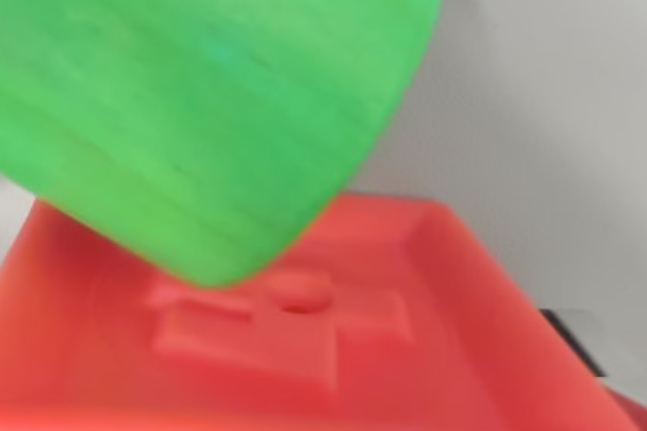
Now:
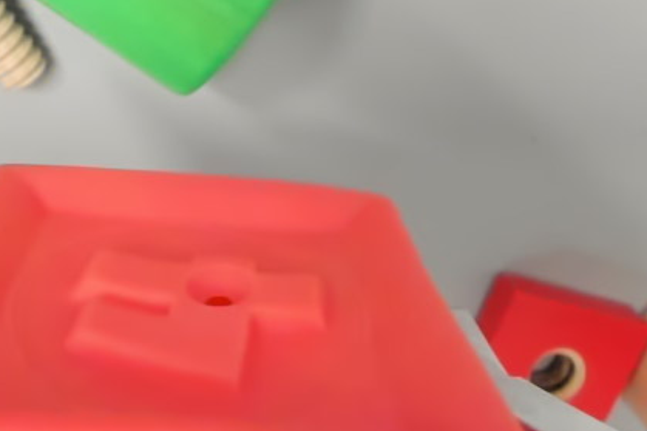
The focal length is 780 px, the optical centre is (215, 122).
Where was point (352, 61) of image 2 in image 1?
[482, 145]
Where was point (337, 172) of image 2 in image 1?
hidden
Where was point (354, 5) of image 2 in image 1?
[489, 58]
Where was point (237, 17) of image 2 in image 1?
[340, 118]
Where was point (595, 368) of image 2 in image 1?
out of view
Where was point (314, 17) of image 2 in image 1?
[423, 77]
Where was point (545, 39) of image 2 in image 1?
out of view
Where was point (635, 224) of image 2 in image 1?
out of view
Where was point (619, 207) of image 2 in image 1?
out of view
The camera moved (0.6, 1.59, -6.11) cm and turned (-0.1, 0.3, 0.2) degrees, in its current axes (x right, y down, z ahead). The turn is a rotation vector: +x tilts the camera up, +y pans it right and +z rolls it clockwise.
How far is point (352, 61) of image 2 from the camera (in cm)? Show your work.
Same point in image 1: (482, 145)
Lens distortion: small
With the camera's turn undone = (482, 145) rotated by (0.1, -0.3, -0.2) degrees = (478, 143)
Disparity in x = 478 − 352 = 126 px
Pixels from centre = 478 − 215 = 263 px
Depth = (focal length × move right − pixels from centre × move ahead) / disparity = (780 × 0.6 − 263 × (-6.11)) / 126 = (468 − (-1606.93)) / 126 = 2074.93 / 126 = 16.5 cm
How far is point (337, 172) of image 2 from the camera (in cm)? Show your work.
Same point in image 1: hidden, so can't triangulate
Depth ≈ 17.4 cm
